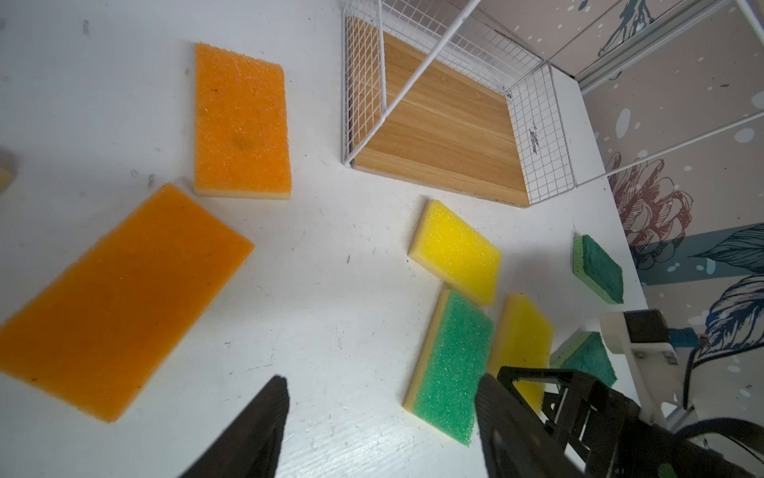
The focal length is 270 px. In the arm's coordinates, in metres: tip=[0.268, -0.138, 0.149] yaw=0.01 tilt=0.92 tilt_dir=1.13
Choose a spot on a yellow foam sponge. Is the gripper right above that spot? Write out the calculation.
Yellow foam sponge: pixel (452, 251)
Where the gripper would land: (287, 358)
Gap right in the picture ≈ 0.160 m
Gap up in the picture ≈ 0.096 m
Picture right, in the arm's axes = (cos(yaw), sin(yaw)) = (cos(0.01), sin(0.01)) = (1.000, 0.010)
Picture up, in the arm's axes = (-sin(yaw), cos(yaw)) = (-0.010, 1.000)
Move = gap right × picture right + gap up × picture up = 0.160 × (1.000, 0.010) + 0.096 × (-0.010, 1.000) = (0.159, 0.098) m
Goal = tip + move = (0.268, -0.138) + (0.159, 0.098) = (0.427, -0.040) m
Distance to move = √(0.159² + 0.098²) = 0.187 m
Lined up (within 0.02 m)? 0.187 ≥ 0.02, so no
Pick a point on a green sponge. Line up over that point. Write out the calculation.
Green sponge: pixel (449, 371)
Where the gripper would land: (287, 358)
Gap right in the picture ≈ 0.146 m
Gap up in the picture ≈ -0.015 m
Picture right, in the arm's axes = (cos(yaw), sin(yaw)) = (cos(0.01), sin(0.01)) = (1.000, 0.010)
Picture up, in the arm's axes = (-sin(yaw), cos(yaw)) = (-0.010, 1.000)
Move = gap right × picture right + gap up × picture up = 0.146 × (1.000, 0.010) + (-0.015) × (-0.010, 1.000) = (0.146, -0.014) m
Goal = tip + move = (0.268, -0.138) + (0.146, -0.014) = (0.414, -0.152) m
Distance to move = √(0.146² + (-0.014)²) = 0.147 m
Already lined up (within 0.02 m)? 0.147 ≥ 0.02, so no
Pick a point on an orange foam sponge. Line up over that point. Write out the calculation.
Orange foam sponge: pixel (242, 143)
Where the gripper would land: (287, 358)
Gap right in the picture ≈ -0.056 m
Gap up in the picture ≈ 0.151 m
Picture right, in the arm's axes = (cos(yaw), sin(yaw)) = (cos(0.01), sin(0.01)) = (1.000, 0.010)
Picture up, in the arm's axes = (-sin(yaw), cos(yaw)) = (-0.010, 1.000)
Move = gap right × picture right + gap up × picture up = -0.056 × (1.000, 0.010) + 0.151 × (-0.010, 1.000) = (-0.058, 0.150) m
Goal = tip + move = (0.268, -0.138) + (-0.058, 0.150) = (0.210, 0.012) m
Distance to move = √((-0.058)² + 0.150²) = 0.161 m
Already lined up (within 0.02 m)? 0.161 ≥ 0.02, so no
